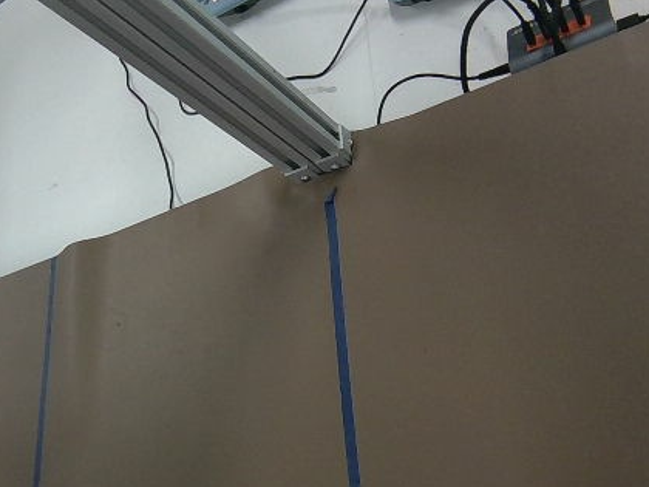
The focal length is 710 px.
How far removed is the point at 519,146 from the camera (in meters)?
0.58

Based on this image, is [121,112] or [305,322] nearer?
[305,322]

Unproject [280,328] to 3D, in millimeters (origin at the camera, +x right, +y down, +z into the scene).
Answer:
(-40, 78, 648)

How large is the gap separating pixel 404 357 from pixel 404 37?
1.315ft

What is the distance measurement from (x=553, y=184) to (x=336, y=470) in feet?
0.92

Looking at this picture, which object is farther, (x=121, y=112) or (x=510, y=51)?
(x=121, y=112)

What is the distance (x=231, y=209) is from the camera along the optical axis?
728 mm

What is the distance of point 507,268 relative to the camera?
0.56m

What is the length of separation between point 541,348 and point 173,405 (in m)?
0.35

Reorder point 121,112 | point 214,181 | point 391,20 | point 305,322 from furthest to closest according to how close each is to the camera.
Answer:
point 121,112 → point 214,181 → point 391,20 → point 305,322

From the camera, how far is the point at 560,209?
0.55m

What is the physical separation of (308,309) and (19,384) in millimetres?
413

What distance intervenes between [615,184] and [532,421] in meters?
0.18

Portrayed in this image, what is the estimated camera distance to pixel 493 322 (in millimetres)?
547

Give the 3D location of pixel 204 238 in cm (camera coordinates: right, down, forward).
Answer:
(-12.4, -0.5, 73.3)

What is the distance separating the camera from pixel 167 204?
36.98 inches

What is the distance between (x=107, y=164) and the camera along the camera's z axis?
1.04 metres

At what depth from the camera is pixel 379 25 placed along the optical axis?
84.1 centimetres

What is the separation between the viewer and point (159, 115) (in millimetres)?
1011

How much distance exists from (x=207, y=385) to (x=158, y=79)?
297mm

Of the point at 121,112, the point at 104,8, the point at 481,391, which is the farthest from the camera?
the point at 121,112

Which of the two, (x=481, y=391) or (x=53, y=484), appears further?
(x=53, y=484)

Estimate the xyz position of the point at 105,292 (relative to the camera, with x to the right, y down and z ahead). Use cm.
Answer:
(-24.7, 5.6, 79.1)
